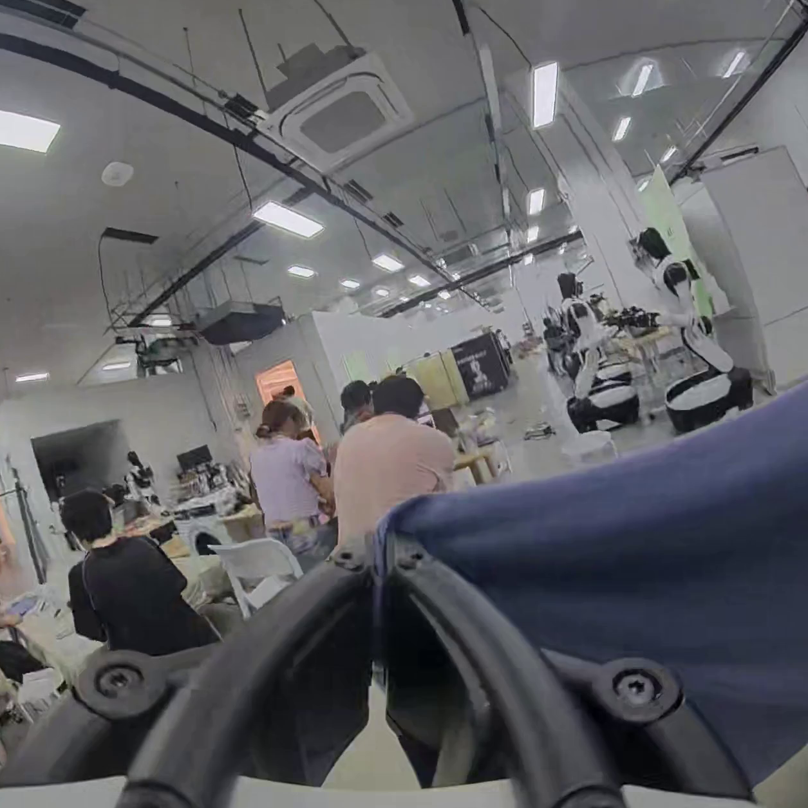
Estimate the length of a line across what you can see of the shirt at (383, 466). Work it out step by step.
Physical span ≈ 42.1 cm
Opposite edges: (335, 494), (443, 434)
Span in the image = sqrt((443 - 335)^2 + (494 - 434)^2) = 124 px
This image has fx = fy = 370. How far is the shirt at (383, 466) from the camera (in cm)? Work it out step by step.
Distance from the camera = focal length * physical span / span in the image = 370 * 42.1 / 124 = 125.6 cm
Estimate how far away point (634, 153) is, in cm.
402.5
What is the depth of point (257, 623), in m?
0.07
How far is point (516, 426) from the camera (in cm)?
436.6
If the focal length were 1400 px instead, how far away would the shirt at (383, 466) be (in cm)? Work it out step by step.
Distance from the camera = focal length * physical span / span in the image = 1400 * 42.1 / 124 = 475.3 cm
